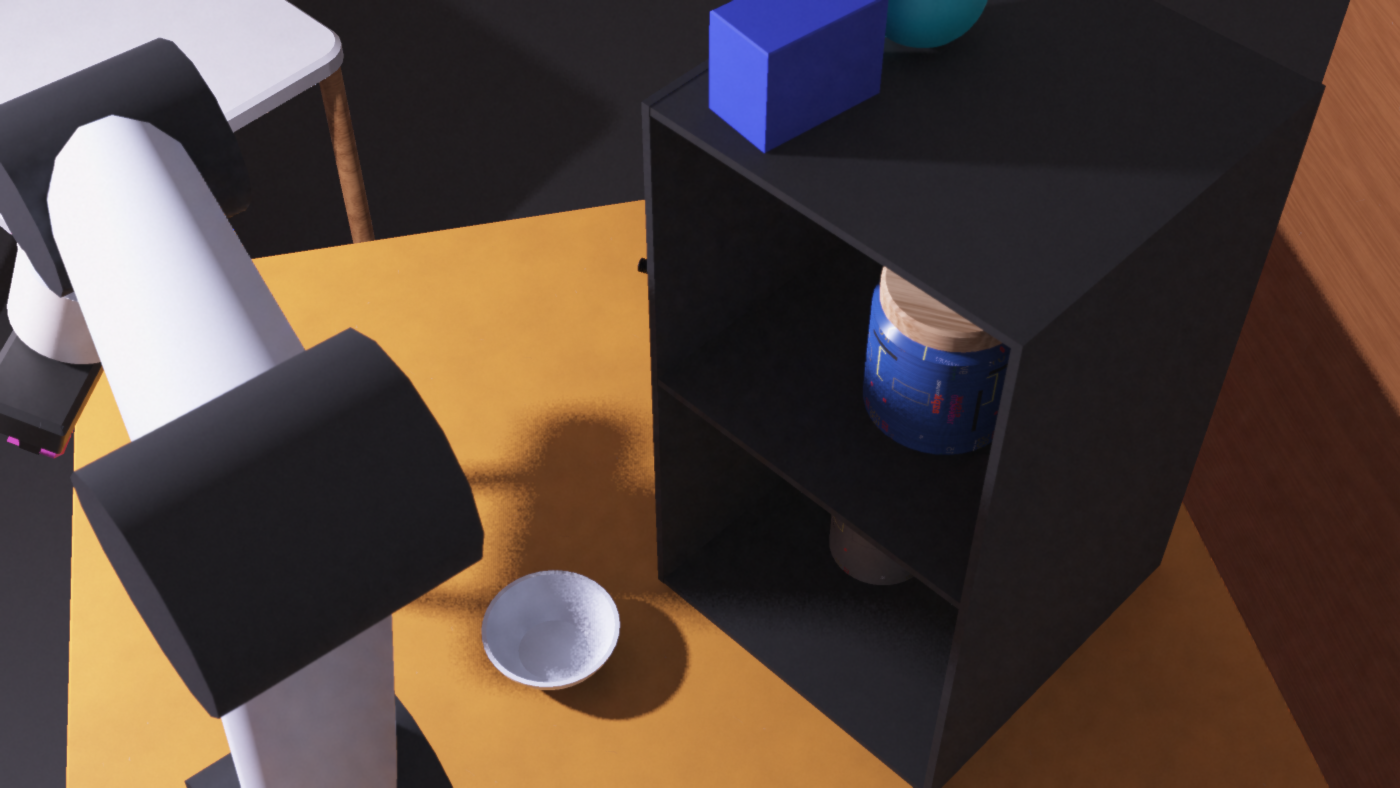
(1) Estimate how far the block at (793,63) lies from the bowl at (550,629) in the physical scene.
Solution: Approximately 47.7 centimeters
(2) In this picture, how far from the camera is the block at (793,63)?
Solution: Approximately 79.4 centimeters
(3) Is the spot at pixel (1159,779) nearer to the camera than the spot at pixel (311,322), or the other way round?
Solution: The spot at pixel (1159,779)
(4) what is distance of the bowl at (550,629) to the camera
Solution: Approximately 112.8 centimeters
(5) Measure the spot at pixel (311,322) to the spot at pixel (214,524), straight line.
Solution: Approximately 76.4 centimeters
